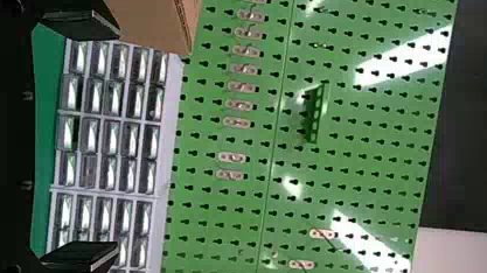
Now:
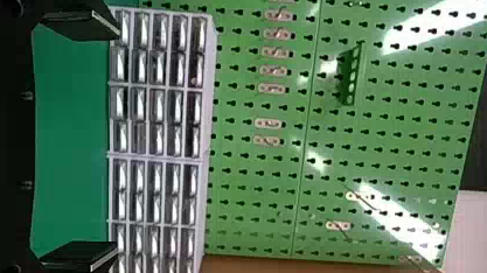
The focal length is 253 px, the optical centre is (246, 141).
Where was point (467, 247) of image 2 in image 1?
out of view
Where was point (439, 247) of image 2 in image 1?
out of view
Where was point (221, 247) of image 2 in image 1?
out of view
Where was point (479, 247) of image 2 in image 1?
out of view
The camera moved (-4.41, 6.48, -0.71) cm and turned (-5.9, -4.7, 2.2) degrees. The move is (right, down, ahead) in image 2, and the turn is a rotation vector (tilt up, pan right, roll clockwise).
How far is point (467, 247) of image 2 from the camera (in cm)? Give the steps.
Same point in image 1: out of view, so can't triangulate
Estimated depth ≈ 90.9 cm
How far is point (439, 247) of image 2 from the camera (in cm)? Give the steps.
Same point in image 1: out of view, so can't triangulate
Estimated depth ≈ 73.7 cm
